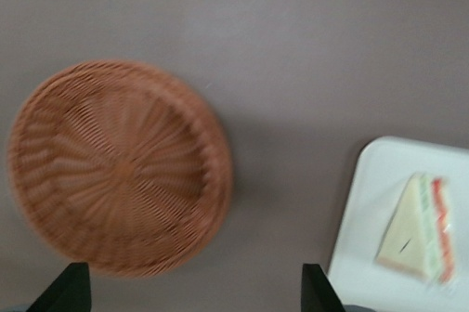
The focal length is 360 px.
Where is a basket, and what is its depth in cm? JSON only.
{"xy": [119, 170], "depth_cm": 51.2}
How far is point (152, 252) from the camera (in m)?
0.51
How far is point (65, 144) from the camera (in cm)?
50.3
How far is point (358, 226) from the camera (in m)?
0.52
